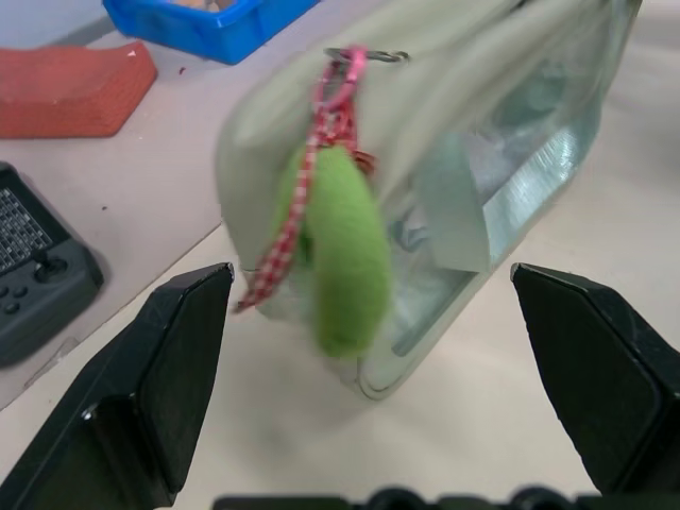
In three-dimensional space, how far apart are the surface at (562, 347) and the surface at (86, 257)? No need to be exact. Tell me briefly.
approx 301mm

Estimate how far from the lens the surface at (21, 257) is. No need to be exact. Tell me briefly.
Close to 288mm.

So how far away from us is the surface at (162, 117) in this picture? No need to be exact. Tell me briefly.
The depth is 434mm.

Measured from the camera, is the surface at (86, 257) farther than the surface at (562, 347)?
yes

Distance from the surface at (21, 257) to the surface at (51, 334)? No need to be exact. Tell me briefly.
Just about 59mm.

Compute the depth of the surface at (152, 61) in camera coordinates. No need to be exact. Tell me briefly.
468mm or so.

